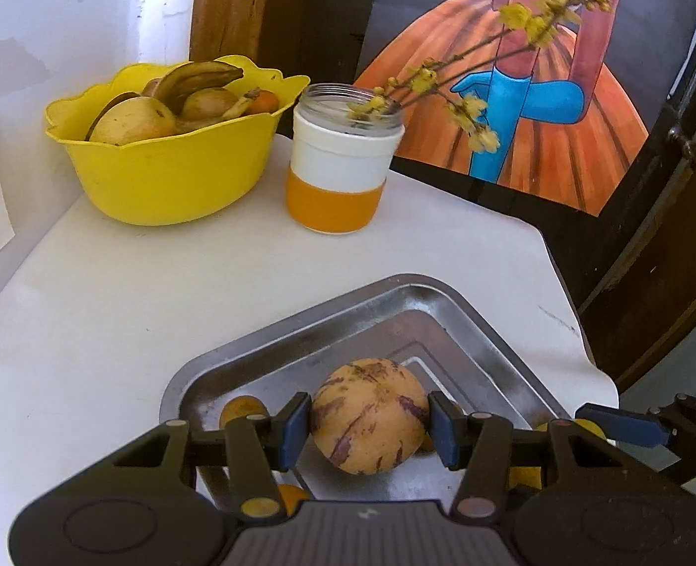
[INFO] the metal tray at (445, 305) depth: 9.4in
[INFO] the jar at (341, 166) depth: 9.6in
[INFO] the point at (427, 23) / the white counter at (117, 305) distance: 21.2in
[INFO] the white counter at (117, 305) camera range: 8.1in
